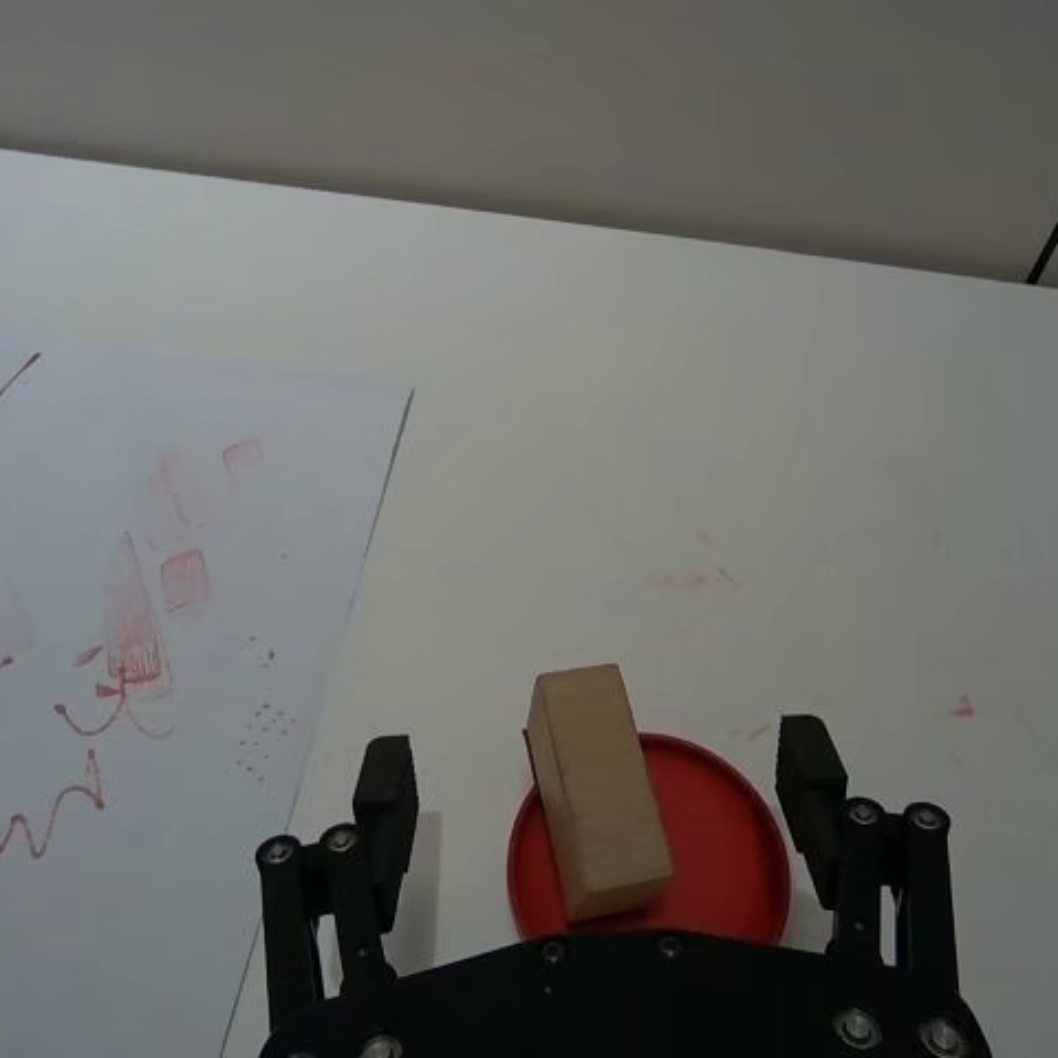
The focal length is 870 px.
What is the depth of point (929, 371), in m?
0.314
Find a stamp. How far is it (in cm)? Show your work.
Position in the image: (596, 790)
Edge pixels: (567, 670), (625, 912)
Span in the image = √((625 − 567)² + (912 − 670)²) = 249 px
Actual span ≈ 5.5 cm
Depth = focal length × actual span ÷ span in the image = 870 × 5.5 ÷ 249 = 19.2 cm
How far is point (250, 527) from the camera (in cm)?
26.1
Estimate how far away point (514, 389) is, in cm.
29.9
